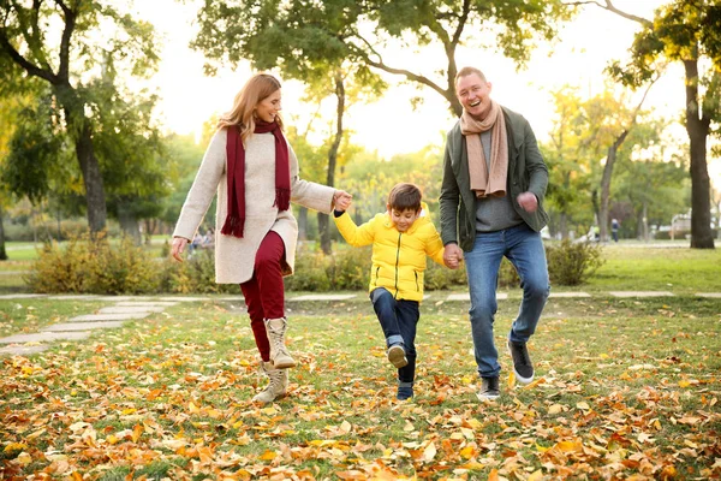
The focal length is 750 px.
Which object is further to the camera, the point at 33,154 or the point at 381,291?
the point at 33,154

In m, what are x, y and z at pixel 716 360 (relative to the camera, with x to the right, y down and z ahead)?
(2.85, 0.96, 6.03)

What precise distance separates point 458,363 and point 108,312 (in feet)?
20.6

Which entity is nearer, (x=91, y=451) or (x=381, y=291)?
(x=91, y=451)

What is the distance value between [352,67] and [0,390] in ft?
45.8

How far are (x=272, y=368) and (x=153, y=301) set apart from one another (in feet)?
27.0

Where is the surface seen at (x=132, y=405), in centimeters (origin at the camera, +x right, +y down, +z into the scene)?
(-150, 109, 498)

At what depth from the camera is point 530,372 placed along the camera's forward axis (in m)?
5.20

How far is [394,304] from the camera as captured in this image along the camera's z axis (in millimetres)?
4953

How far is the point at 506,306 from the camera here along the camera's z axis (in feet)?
37.1

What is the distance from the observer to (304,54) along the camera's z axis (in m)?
15.3

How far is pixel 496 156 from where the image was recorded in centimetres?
477

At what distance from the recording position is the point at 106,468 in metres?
3.63

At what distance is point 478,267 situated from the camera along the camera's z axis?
16.0ft

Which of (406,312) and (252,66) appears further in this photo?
(252,66)

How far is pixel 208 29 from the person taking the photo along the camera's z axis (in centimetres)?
1645

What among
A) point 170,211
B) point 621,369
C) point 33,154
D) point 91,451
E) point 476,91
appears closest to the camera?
point 91,451

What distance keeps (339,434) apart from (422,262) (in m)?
1.36

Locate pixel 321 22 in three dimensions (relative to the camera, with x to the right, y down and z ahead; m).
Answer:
(-0.81, -4.51, 15.59)

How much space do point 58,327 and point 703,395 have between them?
7.23 meters

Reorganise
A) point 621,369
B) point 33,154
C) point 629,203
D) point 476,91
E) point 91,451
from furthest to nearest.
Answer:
point 629,203 → point 33,154 → point 621,369 → point 476,91 → point 91,451

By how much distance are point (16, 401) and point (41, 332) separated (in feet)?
12.4

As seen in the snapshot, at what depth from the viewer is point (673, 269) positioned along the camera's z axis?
16.5 meters
